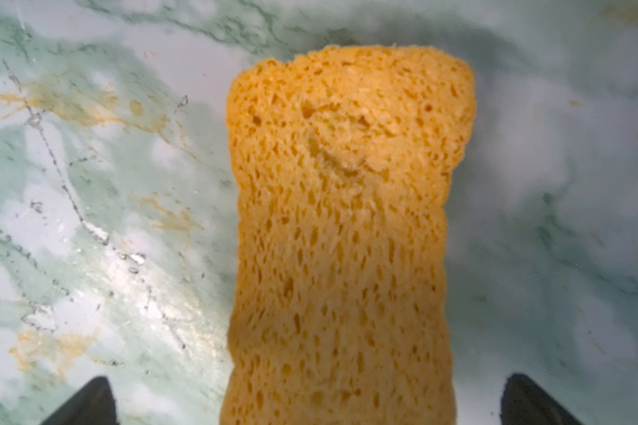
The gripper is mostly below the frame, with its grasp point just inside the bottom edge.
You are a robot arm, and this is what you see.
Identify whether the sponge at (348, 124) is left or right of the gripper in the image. right
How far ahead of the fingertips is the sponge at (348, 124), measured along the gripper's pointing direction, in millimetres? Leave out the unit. 33
